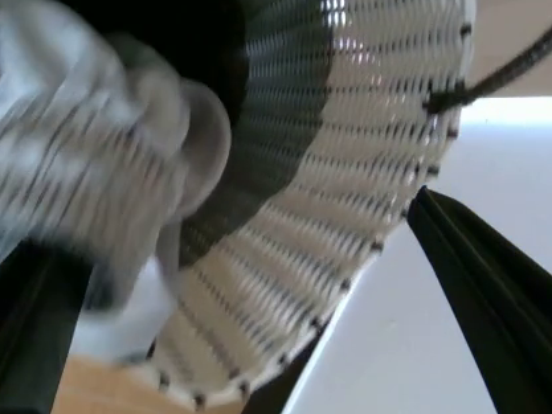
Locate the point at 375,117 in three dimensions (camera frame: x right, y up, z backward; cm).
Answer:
(8.7, 8.0, -39.8)

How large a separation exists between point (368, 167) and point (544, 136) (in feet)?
1.717

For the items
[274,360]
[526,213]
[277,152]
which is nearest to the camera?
[274,360]

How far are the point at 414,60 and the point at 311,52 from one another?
0.122 meters

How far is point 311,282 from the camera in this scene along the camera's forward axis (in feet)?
1.193

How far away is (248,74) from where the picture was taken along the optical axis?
530 millimetres

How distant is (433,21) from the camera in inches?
13.16

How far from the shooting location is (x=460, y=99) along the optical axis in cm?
33.2

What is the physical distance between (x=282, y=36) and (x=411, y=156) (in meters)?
0.208

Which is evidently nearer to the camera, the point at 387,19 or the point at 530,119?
the point at 387,19

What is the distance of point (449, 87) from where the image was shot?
1.114ft

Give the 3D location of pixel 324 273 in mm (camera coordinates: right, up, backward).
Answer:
(40, -55, -363)

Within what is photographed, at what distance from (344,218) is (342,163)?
59mm

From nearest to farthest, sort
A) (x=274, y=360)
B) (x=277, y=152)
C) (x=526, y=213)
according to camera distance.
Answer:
(x=274, y=360) < (x=277, y=152) < (x=526, y=213)

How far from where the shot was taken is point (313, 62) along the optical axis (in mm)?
451

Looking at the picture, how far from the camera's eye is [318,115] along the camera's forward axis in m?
0.447

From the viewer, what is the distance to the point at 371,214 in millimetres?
369

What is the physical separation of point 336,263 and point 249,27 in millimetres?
304

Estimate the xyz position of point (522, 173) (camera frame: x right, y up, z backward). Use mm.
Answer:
(409, 55, -765)

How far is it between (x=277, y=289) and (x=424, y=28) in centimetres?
23.8

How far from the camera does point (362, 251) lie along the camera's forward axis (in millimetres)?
355

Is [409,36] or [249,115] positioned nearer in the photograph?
[409,36]

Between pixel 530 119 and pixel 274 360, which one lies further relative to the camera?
pixel 530 119
